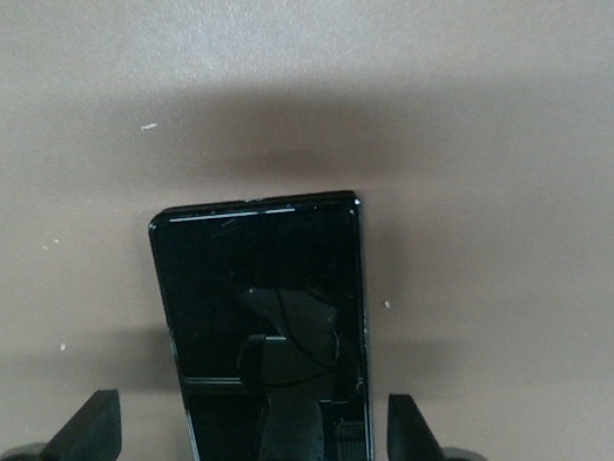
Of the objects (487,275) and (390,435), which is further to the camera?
(487,275)

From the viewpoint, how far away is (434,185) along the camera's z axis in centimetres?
15.6

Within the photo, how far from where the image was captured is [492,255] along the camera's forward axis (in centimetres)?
16.4

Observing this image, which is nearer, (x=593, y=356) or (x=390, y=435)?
(x=390, y=435)

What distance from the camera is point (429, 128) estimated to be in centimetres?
15.0

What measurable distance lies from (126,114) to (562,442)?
0.698ft

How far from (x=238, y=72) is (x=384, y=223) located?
70 mm

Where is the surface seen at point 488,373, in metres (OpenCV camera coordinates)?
(0.071, 0.056, 0.179)

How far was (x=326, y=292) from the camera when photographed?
0.514 ft

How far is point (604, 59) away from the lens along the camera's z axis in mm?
145

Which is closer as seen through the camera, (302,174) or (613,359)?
(302,174)

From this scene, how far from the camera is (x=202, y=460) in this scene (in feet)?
0.583

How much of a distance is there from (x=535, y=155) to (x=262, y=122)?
91 mm

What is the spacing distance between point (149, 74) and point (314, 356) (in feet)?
0.362

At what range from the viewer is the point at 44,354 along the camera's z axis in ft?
0.566

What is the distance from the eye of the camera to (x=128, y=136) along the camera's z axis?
14.8cm

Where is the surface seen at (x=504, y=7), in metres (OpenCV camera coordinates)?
(0.059, -0.067, 0.139)

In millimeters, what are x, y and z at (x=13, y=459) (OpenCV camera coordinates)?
(-69, 54, 103)

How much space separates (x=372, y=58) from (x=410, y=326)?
0.097 meters

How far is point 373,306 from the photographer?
170 mm

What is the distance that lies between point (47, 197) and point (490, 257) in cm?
15.7
